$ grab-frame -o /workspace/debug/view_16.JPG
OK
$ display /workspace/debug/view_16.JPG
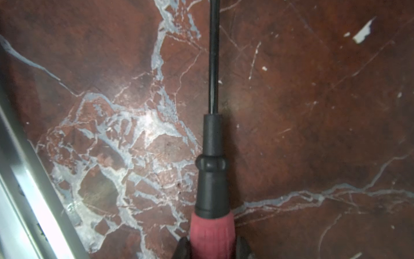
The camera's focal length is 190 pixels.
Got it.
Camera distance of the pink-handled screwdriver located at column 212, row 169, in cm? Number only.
9.0
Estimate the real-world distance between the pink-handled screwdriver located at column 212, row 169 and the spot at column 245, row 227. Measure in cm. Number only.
3.7
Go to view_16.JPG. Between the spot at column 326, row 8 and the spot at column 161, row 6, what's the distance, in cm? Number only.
8.4
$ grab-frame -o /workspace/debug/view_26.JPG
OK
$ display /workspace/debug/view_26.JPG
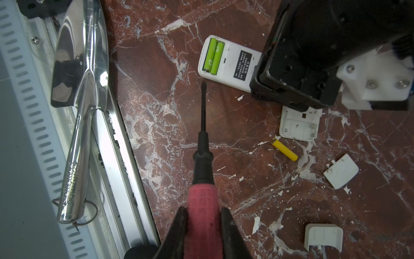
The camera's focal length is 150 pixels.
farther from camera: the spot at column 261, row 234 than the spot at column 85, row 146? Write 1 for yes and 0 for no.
1
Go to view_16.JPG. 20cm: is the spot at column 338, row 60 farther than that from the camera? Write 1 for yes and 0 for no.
0
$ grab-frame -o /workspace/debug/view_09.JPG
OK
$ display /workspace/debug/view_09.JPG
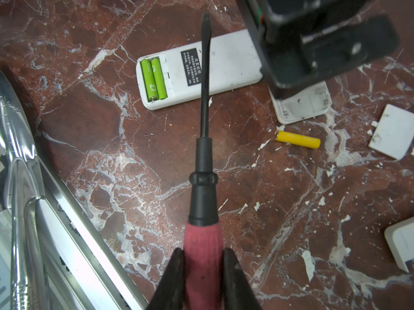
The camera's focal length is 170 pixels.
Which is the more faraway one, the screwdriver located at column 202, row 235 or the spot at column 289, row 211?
spot at column 289, row 211
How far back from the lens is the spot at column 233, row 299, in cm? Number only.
6.2
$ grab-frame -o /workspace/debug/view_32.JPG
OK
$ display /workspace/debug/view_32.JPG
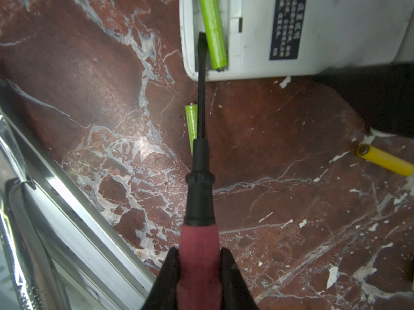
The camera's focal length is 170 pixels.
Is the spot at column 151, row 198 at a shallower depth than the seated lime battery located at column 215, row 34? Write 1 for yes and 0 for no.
0
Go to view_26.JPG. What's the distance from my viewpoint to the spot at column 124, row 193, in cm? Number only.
22.3
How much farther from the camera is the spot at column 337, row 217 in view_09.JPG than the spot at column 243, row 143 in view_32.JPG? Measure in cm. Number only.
4.7
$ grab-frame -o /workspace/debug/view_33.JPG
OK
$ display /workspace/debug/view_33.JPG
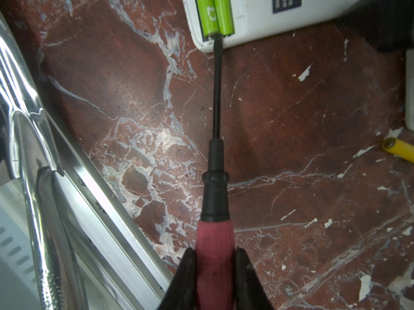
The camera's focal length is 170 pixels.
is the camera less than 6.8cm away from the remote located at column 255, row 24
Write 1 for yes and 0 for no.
0
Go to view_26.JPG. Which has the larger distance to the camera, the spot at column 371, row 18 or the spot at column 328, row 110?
spot at column 328, row 110
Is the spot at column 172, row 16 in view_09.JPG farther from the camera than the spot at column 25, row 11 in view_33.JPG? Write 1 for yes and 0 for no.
1
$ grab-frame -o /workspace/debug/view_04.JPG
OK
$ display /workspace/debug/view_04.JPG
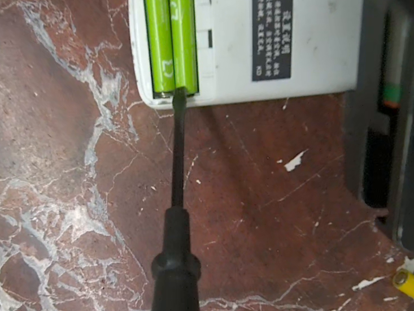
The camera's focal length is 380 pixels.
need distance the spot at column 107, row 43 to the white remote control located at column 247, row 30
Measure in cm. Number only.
6.8
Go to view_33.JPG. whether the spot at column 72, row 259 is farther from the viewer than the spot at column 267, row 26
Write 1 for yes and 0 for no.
1
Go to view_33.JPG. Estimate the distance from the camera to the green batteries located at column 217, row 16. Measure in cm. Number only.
11.2
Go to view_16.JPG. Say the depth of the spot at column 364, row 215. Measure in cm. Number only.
9.5
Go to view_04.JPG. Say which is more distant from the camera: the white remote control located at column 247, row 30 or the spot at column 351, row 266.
spot at column 351, row 266
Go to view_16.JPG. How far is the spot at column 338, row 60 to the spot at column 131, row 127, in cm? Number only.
11.1
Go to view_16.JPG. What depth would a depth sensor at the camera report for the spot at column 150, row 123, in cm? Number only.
10.6
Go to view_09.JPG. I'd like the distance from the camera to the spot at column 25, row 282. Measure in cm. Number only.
15.6
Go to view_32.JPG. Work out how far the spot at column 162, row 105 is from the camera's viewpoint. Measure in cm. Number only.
12.7
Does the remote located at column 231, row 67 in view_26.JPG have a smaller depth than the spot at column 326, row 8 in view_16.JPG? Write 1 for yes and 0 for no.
0
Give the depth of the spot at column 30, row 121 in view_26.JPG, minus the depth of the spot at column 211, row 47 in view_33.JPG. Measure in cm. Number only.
8.9
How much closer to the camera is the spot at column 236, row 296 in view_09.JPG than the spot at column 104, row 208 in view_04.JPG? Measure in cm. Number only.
13.2
